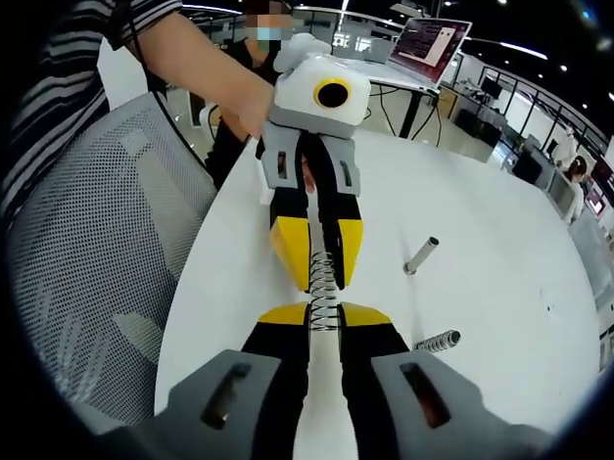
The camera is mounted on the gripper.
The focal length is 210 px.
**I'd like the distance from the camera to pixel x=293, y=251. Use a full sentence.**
The camera is separated from pixel x=293, y=251 by 13.1 cm.

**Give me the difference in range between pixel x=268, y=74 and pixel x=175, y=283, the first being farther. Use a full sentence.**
Pixel x=268, y=74 is farther from the camera than pixel x=175, y=283 by 54.7 cm.

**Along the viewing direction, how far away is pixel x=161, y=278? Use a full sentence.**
The camera's distance to pixel x=161, y=278 comes out to 18.7 cm.

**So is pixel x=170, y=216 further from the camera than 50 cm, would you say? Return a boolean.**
false

